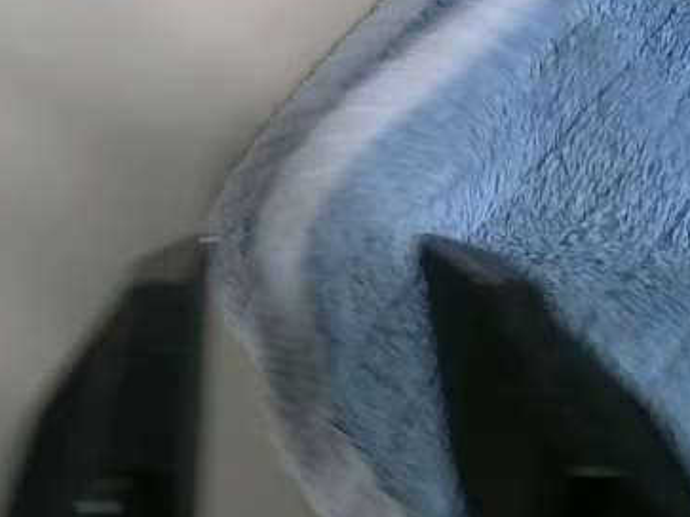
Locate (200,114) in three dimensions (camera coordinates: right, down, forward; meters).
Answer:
(-0.026, -0.026, 0.134)

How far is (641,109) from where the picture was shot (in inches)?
5.35

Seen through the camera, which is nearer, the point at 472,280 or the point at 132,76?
the point at 472,280

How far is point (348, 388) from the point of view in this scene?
0.344 ft

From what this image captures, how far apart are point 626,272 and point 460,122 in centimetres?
3.5

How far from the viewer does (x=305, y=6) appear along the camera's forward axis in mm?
142

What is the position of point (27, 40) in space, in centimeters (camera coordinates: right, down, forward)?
(-6.2, -4.3, 13.9)

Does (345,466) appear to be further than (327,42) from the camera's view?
No

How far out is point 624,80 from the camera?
138 millimetres

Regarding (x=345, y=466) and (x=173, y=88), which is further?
(x=173, y=88)

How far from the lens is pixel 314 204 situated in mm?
117

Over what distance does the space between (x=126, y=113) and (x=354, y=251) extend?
0.054 metres

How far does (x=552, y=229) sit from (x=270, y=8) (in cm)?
6.7

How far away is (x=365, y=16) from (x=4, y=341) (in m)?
0.087

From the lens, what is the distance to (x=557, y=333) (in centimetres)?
8.5

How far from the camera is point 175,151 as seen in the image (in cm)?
13.1

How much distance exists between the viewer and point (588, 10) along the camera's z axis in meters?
0.140

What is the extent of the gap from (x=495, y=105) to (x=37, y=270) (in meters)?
0.084

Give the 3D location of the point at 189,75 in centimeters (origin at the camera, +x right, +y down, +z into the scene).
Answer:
(-2.9, -3.5, 13.8)

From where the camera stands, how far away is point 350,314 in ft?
0.359

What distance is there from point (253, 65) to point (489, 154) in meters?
0.046
